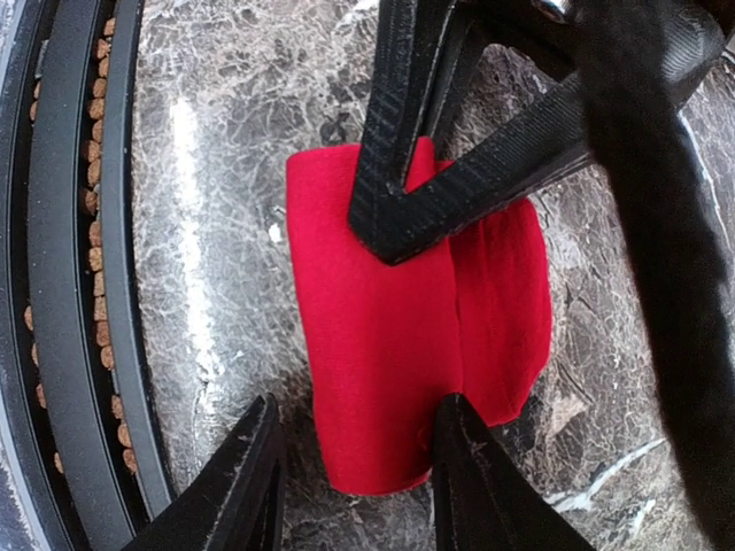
The picture puts the surface at (78, 134) at a depth of 4 inches.
The depth of the surface at (385, 489) is 3 inches.
Measured from the camera, the surface at (445, 465) is 3 inches away.
